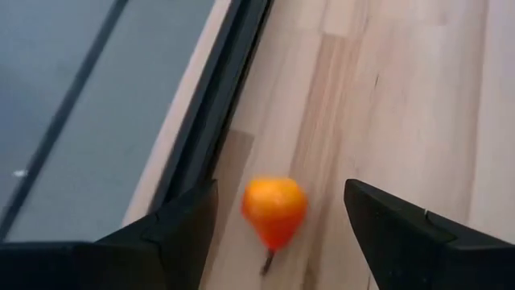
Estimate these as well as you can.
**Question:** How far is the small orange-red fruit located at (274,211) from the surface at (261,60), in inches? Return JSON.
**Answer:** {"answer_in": 3.8}

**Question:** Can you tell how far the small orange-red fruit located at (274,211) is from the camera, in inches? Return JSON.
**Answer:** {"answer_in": 4.3}

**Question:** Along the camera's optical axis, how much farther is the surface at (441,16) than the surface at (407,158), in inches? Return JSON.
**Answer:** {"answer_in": 0.8}

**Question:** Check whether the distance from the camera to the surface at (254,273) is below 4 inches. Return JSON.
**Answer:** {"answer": false}

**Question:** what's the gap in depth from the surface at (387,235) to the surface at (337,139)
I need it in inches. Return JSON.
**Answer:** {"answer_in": 2.5}

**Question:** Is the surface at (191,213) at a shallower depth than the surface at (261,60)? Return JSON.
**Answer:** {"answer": true}

